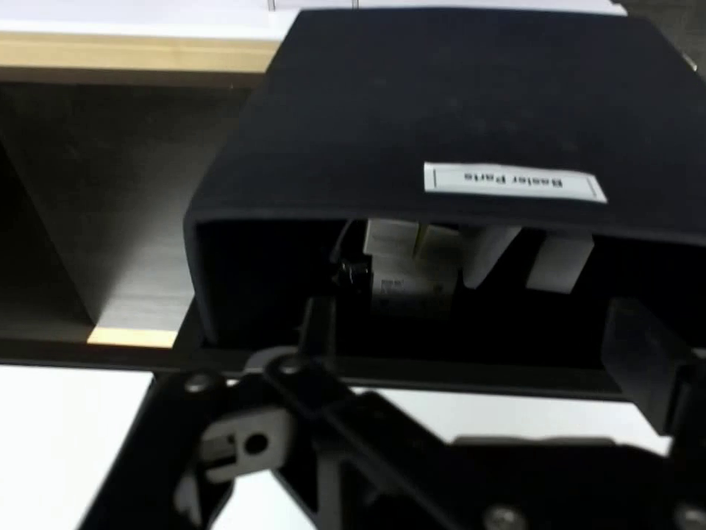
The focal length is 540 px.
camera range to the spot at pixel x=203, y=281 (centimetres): 27.8
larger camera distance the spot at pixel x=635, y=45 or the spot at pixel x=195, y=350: spot at pixel x=635, y=45
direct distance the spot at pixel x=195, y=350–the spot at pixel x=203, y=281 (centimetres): 5.1
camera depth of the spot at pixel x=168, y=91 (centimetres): 58.1
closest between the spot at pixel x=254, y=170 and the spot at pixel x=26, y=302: spot at pixel x=254, y=170
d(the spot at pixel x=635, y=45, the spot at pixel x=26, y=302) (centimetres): 72.4
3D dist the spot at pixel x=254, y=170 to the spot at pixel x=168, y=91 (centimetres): 36.5
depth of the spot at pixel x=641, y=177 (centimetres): 27.3
